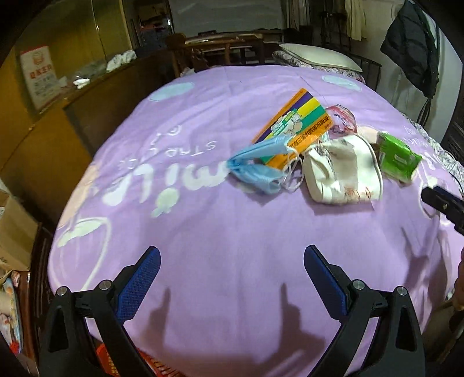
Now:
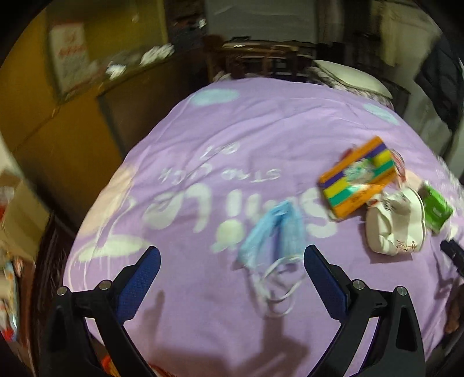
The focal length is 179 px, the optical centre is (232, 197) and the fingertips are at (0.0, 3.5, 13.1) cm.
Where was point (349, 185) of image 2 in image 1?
[277, 139]
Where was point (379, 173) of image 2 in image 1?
[309, 123]
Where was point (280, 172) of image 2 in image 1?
[216, 143]
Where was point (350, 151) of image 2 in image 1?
[281, 109]
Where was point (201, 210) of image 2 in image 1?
[145, 184]
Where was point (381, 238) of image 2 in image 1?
[319, 185]
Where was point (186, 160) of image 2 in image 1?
[139, 148]
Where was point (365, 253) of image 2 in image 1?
[307, 205]
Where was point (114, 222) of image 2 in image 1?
[82, 209]
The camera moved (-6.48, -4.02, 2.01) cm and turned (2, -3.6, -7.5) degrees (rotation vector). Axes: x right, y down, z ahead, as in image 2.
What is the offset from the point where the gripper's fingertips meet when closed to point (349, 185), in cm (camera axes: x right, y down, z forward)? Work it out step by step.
In image 1: (277, 139)
Lens distortion: too large to triangulate
Depth by eye ≈ 18.1 cm
Right of the camera ≈ 14.0 cm
Down from the camera ≈ -1.4 cm
From the fingertips = (right, down, depth) - fingertips = (14.0, -1.4, 18.1) - (0.0, 3.5, 13.1) = (14.0, -4.9, 5.0) cm
Is that point where the fingertips would close? no
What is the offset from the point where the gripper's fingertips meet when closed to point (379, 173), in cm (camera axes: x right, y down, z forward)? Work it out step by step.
In image 1: (309, 123)
Lens distortion: too large to triangulate
Depth by eye ≈ 16.2 cm
Right of the camera ≈ 17.8 cm
Down from the camera ≈ -2.9 cm
From the fingertips = (right, down, depth) - fingertips = (17.8, -2.9, 16.2) - (0.0, 3.5, 13.1) = (17.8, -6.4, 3.1) cm
Is that point where the fingertips would close? no
